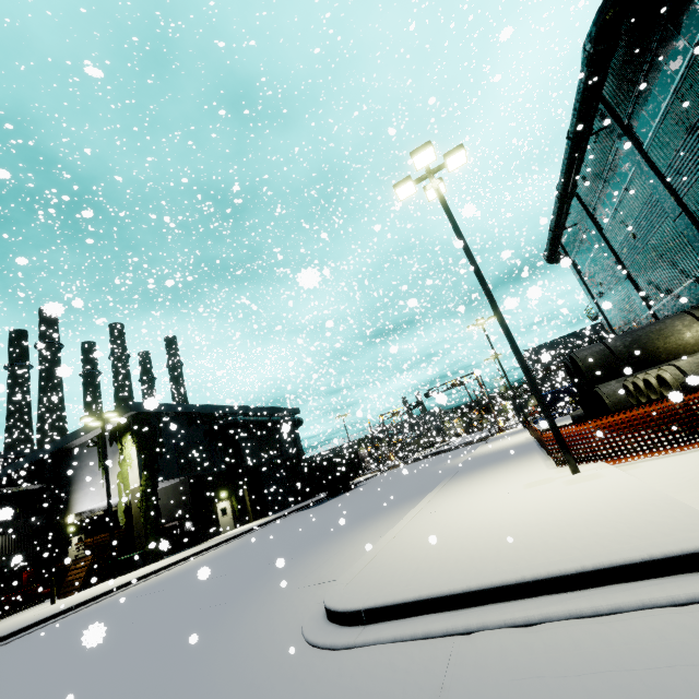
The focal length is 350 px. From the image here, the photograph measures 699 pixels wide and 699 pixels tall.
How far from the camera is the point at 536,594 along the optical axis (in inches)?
155

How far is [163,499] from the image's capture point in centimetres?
2853

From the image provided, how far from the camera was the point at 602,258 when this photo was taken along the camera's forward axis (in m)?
24.8

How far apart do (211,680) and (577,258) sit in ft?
115

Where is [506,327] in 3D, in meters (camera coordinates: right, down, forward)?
(4.35, -0.62, 9.70)

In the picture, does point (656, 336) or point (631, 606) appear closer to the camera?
point (631, 606)

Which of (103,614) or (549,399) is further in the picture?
(549,399)

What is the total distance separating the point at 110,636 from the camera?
346 inches

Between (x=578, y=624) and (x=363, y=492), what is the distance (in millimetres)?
26248

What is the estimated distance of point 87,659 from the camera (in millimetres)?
7480

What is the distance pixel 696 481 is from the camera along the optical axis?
6293 millimetres

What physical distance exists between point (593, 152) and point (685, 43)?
28.0ft

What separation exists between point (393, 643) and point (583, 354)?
15.3 meters

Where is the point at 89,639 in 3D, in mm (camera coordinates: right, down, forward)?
(-2242, 2496, 3008)

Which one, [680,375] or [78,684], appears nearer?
[78,684]

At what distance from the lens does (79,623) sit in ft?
39.3

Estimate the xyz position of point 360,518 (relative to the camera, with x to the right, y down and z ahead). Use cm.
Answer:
(48, 708, 1466)

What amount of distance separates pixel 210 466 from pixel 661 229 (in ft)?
112

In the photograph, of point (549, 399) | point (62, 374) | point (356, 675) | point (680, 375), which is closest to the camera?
point (62, 374)

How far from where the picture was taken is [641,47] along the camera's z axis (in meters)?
13.4

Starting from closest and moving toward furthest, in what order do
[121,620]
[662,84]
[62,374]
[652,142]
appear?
[62,374]
[121,620]
[662,84]
[652,142]

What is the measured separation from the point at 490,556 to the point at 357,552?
16.3ft

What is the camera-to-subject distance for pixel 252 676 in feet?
14.5
